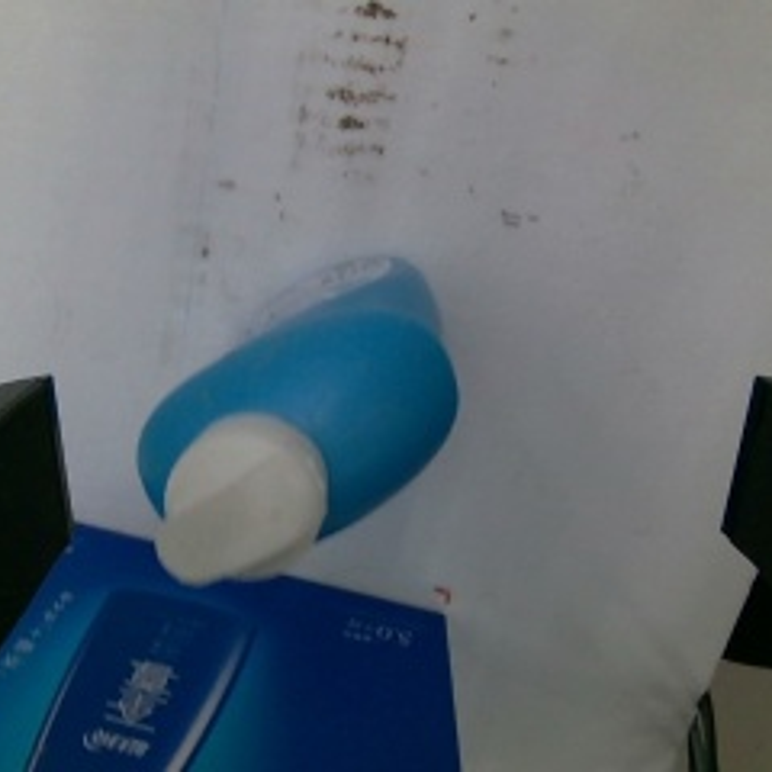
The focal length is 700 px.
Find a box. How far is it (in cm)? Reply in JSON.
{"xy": [152, 673], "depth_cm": 26.8}
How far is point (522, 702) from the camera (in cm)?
36.6
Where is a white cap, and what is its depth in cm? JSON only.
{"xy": [246, 487], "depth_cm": 13.5}
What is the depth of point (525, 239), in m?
0.305
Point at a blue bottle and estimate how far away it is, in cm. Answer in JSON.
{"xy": [303, 426], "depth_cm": 15.5}
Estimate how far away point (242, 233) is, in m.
0.314
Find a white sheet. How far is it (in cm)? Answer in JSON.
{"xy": [82, 168], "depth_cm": 31.3}
